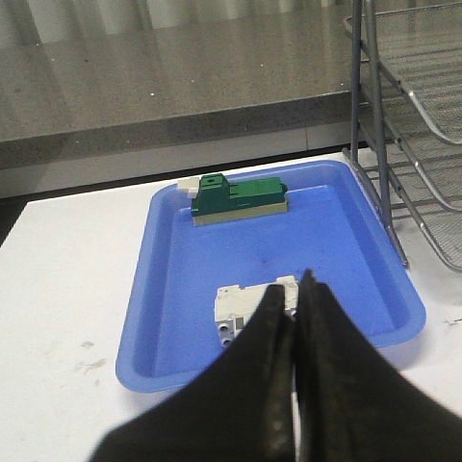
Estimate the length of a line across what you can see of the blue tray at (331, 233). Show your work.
Actual size ≈ 25.8 cm
Edge pixels: (131, 294), (390, 243)
Size in the image = sqrt((390 - 131)^2 + (294 - 243)^2) = 264 px
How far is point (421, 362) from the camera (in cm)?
39.1
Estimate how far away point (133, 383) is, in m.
0.369
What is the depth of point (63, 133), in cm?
65.3
